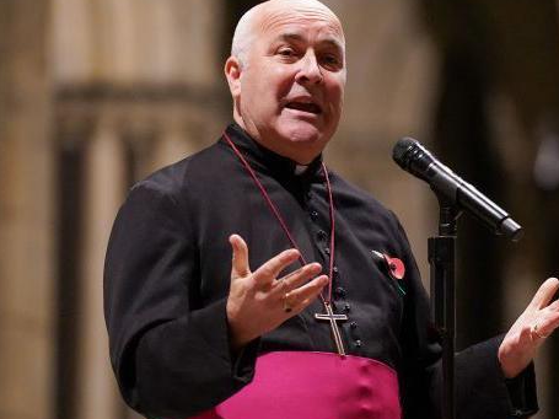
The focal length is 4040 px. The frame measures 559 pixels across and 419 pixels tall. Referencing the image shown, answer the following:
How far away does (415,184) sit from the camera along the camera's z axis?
29.7m

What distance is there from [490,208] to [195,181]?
55cm

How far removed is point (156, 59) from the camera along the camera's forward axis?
24.8m

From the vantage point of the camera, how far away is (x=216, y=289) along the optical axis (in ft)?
22.4

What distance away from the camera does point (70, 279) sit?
81.3 ft

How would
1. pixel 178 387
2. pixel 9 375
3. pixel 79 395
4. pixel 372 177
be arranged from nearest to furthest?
pixel 178 387, pixel 9 375, pixel 79 395, pixel 372 177

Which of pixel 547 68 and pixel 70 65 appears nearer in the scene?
pixel 70 65

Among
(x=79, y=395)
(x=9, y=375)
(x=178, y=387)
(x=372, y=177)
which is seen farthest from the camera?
(x=372, y=177)

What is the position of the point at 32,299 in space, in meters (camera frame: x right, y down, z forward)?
(-0.94, 0.34, 15.46)

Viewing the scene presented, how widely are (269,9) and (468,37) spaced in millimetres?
26731

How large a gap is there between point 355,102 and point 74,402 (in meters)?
5.41

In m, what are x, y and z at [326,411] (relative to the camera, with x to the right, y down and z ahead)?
(0.08, 0.34, 6.76)

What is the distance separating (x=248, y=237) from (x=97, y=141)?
18136 mm

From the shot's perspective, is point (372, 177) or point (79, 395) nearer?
point (79, 395)

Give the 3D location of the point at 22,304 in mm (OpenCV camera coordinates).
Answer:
(-974, 359, 15347)

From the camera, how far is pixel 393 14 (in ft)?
98.3

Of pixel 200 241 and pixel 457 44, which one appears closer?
pixel 200 241

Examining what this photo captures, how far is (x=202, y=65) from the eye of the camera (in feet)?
81.8

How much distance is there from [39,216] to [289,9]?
27.8 feet

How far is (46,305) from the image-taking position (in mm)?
15690

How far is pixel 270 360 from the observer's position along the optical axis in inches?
267

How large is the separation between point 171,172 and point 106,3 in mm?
17956

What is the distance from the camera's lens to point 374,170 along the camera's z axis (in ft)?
95.3
